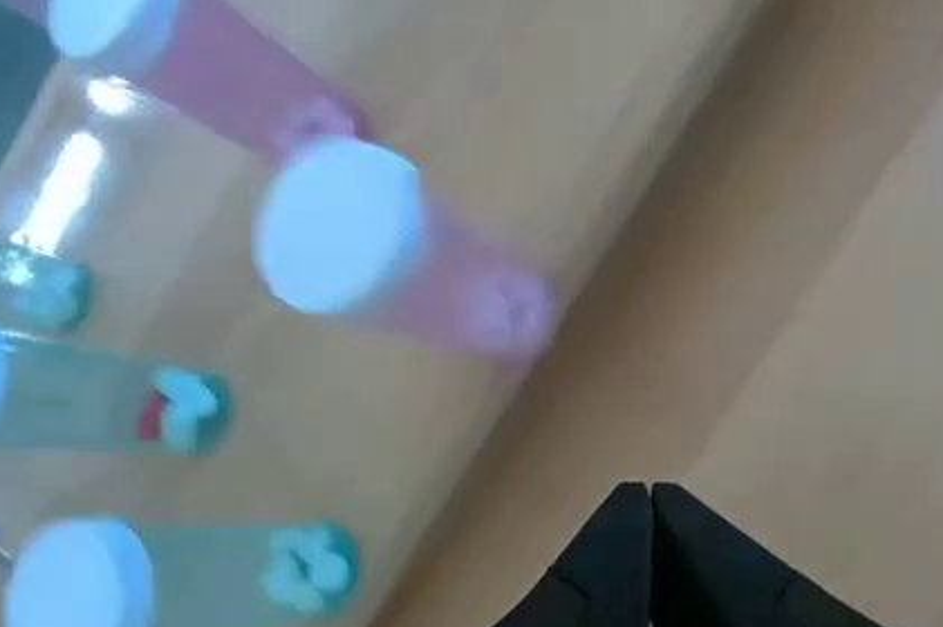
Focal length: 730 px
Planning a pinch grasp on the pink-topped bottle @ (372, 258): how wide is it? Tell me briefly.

Somewhere near 0.9 in.

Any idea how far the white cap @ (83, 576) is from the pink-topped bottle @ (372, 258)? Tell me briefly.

About 2.9 in apart.

